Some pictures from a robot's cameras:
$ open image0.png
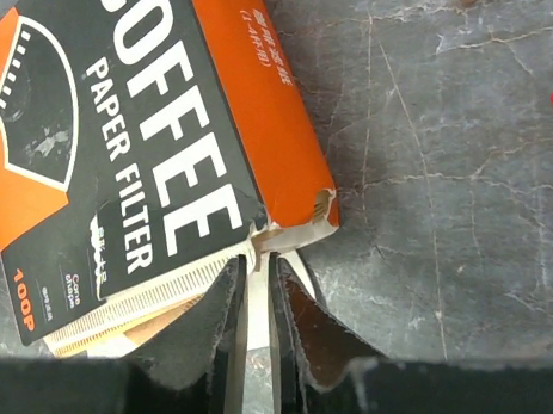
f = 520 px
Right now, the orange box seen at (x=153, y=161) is 5.1 cm from the gripper tips.
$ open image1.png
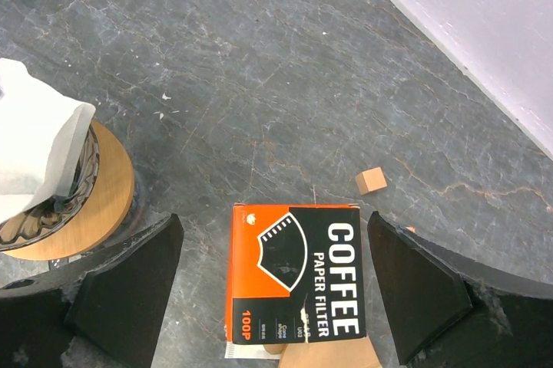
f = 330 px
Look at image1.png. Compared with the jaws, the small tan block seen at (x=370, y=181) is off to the right.
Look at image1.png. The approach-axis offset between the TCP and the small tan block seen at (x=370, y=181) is 17.0 cm.
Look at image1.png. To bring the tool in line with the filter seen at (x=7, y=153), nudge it left.
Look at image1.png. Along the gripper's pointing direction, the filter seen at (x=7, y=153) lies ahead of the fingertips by 4.3 cm.
